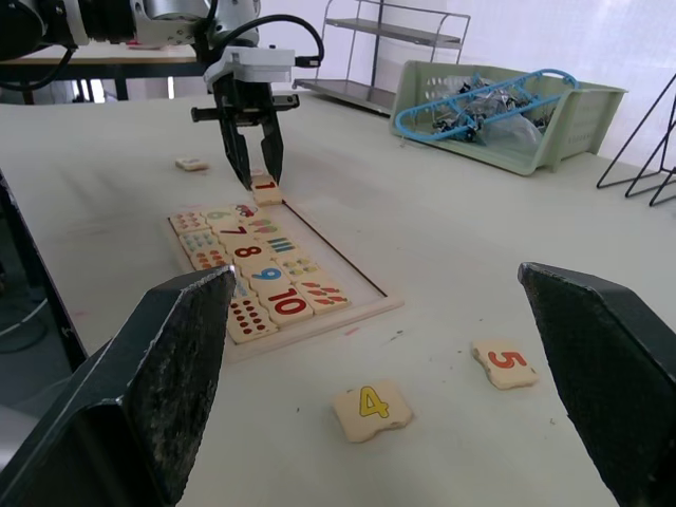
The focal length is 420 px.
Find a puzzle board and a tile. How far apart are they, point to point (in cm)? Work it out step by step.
Puzzle board: pixel (212, 240), depth ≈ 34.4 cm
Tile: pixel (372, 409), depth ≈ 21.0 cm
Gap in the image plane ≈ 15.0 cm
Depth gap = 34.4 - 21.0 = 13.4 cm
Straight-line distance = √(gap in the image plane² + depth gap²) = √(15.0² + 13.4²) = 20.1 cm
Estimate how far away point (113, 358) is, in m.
0.061
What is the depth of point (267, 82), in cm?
36.7
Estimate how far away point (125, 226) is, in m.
0.365
